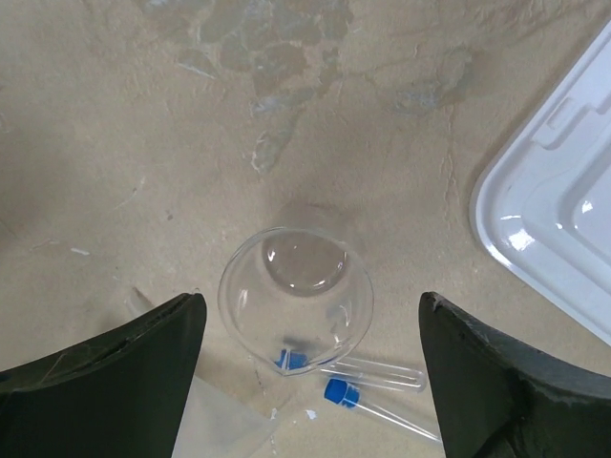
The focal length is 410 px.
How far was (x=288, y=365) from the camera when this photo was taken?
0.232 metres

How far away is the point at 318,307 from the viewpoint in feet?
0.738

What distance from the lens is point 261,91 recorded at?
8.08 inches

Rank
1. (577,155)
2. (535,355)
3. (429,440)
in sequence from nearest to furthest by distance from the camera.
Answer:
(535,355), (577,155), (429,440)

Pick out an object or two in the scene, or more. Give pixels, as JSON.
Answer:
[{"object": "small clear bag", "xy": [216, 426]}, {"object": "clear glass flask", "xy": [295, 296]}]

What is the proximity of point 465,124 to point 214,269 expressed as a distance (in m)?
0.151

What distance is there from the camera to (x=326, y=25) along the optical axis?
0.198 m

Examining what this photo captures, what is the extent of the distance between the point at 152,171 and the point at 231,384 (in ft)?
0.412

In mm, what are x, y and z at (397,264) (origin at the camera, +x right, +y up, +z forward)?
(50, -19, 218)

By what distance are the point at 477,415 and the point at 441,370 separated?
0.094 feet

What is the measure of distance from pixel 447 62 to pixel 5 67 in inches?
8.56

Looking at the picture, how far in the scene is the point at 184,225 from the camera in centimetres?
22.1

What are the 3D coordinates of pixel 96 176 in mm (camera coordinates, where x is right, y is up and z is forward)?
(-107, 27, 218)

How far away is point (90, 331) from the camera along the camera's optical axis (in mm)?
235

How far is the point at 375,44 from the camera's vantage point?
0.198 meters

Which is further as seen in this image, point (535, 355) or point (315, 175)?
point (315, 175)

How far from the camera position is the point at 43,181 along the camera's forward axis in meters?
0.220

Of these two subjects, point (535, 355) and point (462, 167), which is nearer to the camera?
point (535, 355)
